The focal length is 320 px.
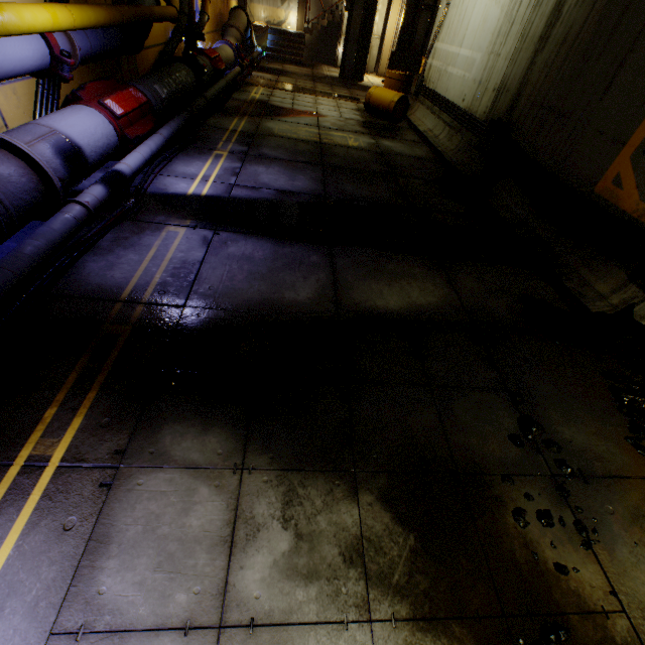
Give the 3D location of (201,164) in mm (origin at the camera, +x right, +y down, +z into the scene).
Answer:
(-2117, -2749, 5621)

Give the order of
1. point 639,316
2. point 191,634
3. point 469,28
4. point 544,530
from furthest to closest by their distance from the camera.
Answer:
point 469,28 → point 639,316 → point 544,530 → point 191,634

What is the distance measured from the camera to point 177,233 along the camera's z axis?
3.97 meters

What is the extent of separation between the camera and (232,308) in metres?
3.16

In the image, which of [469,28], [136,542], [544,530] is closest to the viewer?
[136,542]

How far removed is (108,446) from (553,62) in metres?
8.18

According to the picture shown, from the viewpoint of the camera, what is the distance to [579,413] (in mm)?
2850

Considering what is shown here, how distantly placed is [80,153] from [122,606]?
473 centimetres

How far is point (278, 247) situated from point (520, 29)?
23.0 ft

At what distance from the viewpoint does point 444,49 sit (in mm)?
9727

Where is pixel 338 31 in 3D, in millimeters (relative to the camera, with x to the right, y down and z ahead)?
(951, -17707, 19641)

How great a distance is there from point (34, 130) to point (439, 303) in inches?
197

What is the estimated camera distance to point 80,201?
139 inches

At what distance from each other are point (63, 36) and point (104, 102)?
0.79m

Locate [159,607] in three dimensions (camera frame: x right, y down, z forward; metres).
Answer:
(-0.80, 1.40, 1.58)

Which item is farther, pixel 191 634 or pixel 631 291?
pixel 631 291

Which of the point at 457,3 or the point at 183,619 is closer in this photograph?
the point at 183,619

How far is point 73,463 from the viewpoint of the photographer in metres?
1.98

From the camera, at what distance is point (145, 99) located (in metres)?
5.62

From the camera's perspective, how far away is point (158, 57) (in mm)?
8898

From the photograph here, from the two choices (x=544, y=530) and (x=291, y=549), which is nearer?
(x=291, y=549)

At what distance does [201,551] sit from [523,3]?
32.8 feet

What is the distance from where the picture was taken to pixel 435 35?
1041 centimetres
